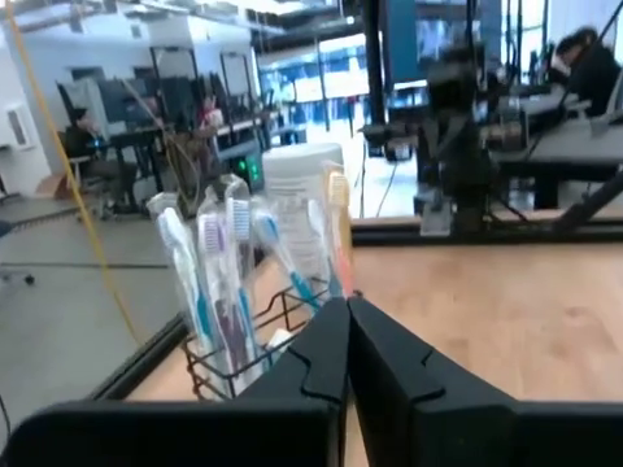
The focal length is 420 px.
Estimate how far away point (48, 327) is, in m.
2.47
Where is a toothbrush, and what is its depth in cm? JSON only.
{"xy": [265, 222], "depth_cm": 37.1}
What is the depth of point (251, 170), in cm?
509.7
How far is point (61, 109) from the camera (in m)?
4.66
